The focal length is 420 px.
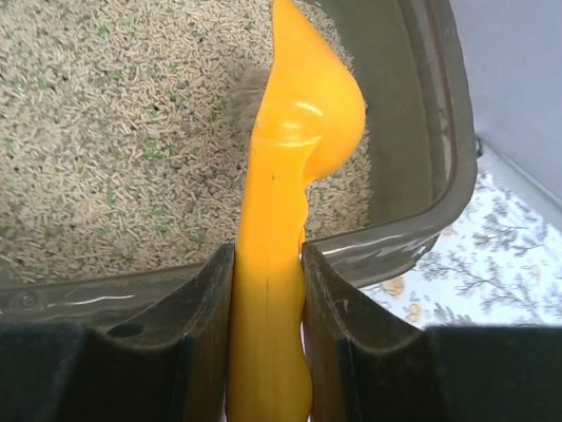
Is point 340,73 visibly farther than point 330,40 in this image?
No

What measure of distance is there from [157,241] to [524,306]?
30.7 centimetres

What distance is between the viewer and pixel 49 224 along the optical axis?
0.806ft

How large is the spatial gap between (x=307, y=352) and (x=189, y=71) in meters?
0.222

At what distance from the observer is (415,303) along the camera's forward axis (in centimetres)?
32.4

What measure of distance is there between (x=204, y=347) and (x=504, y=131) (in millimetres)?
387

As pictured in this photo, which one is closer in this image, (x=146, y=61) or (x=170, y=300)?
(x=170, y=300)

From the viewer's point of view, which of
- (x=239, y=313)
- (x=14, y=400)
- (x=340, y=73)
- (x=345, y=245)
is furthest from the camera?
(x=345, y=245)

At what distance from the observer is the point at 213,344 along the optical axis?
0.083 meters

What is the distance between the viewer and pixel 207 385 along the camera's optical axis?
77 millimetres

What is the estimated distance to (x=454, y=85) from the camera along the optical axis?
225 millimetres

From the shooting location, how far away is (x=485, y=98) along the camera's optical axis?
1.176 ft

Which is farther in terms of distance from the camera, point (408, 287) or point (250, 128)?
point (408, 287)

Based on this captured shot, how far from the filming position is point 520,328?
36mm

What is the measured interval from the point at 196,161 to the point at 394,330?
213 millimetres

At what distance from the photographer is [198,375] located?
68 mm

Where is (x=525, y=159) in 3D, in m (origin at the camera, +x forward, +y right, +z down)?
(0.390, 0.230, -0.048)

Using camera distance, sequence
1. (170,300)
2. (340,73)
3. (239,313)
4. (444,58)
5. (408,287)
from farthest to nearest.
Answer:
(408,287), (444,58), (340,73), (239,313), (170,300)

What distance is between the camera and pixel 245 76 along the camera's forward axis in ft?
0.958

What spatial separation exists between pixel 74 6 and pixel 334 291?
0.278 metres

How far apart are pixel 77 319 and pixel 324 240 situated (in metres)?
0.116

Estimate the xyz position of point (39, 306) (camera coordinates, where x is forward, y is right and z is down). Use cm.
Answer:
(16.9, -10.0, 3.9)

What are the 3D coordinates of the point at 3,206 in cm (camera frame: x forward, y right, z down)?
(24.1, -16.5, -0.3)
